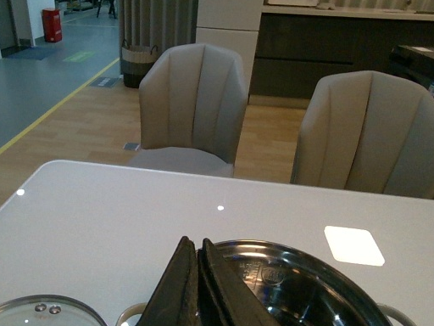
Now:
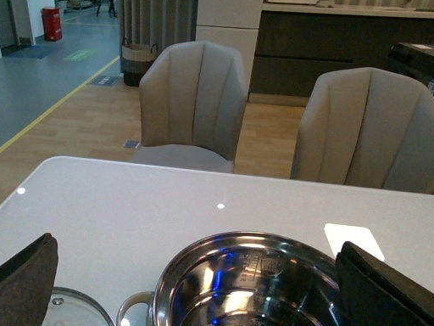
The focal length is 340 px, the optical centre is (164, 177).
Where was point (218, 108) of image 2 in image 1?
[218, 110]
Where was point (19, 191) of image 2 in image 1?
[18, 194]
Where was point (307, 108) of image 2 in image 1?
[307, 111]
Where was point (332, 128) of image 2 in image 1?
[333, 131]
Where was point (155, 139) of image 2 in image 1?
[155, 142]
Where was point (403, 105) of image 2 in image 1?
[405, 109]
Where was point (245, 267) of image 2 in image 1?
[245, 276]
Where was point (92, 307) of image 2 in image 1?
[90, 316]
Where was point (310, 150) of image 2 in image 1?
[311, 154]
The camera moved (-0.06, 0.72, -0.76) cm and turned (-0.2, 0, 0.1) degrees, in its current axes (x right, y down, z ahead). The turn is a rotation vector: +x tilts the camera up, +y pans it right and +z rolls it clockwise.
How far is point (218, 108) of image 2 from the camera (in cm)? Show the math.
In image 1: (218, 110)
Lens distortion: small
Corrected for the turn = (218, 110) rotated by (0.2, 0, -0.1) degrees = (218, 109)
Disparity in y = 109 − 108 = 1 px, too small to triangulate
Depth by eye ≈ 149.4 cm
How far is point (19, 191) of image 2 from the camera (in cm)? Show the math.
In image 1: (18, 194)
Lens distortion: small
Corrected for the turn = (18, 194) rotated by (0.2, 0, -0.1) degrees = (18, 193)
Disparity in y = 193 − 191 = 2 px, too small to triangulate
Depth by eye ≈ 75.7 cm
